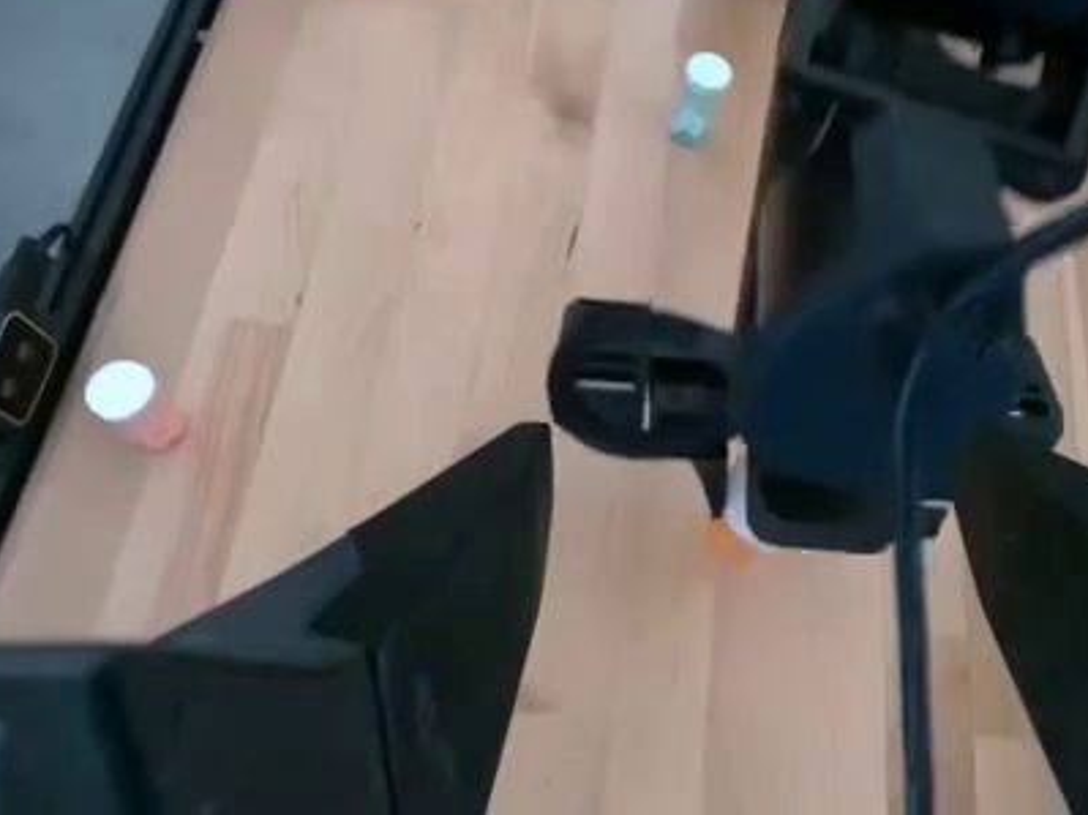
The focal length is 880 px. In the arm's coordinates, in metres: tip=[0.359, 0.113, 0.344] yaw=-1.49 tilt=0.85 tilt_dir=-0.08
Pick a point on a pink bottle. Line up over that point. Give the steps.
Pink bottle: pixel (129, 402)
Where the gripper would land: (562, 692)
Error right in the picture ~ -0.196 m
Error up in the picture ~ 0.106 m
Picture right, in the arm's axes = (cos(yaw), sin(yaw)) = (cos(-1.49), sin(-1.49)) = (0.081, -0.997)
Picture up, in the arm's axes = (-sin(yaw), cos(yaw)) = (0.997, 0.081)
Move = error right * picture right + error up * picture up = -0.196 * (0.081, -0.997) + 0.106 * (0.997, 0.081) = (0.090, 0.204) m
New position = tip + move = (0.359, 0.113) + (0.090, 0.204) = (0.449, 0.317) m
Distance to move = sqrt(0.090**2 + 0.204**2) = 0.223 m
Lined up to begin with (within 0.02 m)? 0.223 >= 0.02, so no
